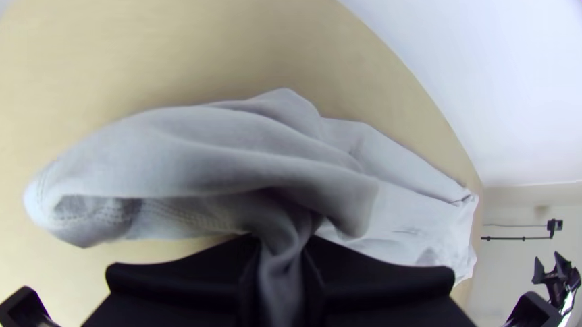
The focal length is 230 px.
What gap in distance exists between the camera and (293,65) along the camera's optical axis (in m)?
0.159

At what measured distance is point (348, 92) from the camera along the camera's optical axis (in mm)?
192

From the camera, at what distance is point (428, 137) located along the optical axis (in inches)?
11.78

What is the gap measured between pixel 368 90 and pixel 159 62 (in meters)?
0.184

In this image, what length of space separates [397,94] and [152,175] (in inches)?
10.32

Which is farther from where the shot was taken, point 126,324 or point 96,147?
point 96,147

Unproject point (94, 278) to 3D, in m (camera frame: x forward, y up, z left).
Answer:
(0.074, -0.057, 0.098)

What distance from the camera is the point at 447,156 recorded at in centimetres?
35.7

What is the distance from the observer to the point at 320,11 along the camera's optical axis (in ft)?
0.607

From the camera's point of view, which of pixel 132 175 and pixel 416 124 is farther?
pixel 416 124

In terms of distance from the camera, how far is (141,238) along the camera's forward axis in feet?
0.306

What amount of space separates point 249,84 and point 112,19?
0.100 metres

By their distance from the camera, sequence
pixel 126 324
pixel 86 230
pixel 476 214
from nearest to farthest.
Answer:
pixel 126 324 < pixel 86 230 < pixel 476 214

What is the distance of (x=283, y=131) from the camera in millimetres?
125

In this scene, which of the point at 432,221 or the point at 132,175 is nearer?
the point at 132,175

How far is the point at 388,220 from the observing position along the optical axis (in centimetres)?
20.2

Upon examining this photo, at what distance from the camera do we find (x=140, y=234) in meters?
0.093

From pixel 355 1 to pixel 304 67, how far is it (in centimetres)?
14.7

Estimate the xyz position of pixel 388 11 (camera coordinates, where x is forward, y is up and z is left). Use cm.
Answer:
(22.0, 18.4, -12.0)

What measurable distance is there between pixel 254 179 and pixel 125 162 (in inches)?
2.22

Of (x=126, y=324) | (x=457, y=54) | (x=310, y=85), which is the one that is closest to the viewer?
(x=126, y=324)

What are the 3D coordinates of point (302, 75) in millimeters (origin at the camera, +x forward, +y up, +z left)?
(163, 65, -9)

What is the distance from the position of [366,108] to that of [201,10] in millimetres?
162
